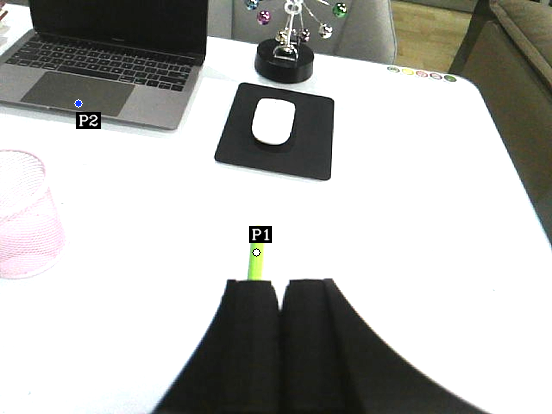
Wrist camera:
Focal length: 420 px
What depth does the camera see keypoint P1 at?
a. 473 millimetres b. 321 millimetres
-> a
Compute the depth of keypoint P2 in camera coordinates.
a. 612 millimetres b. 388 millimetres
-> a
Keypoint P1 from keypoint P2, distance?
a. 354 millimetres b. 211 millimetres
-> a
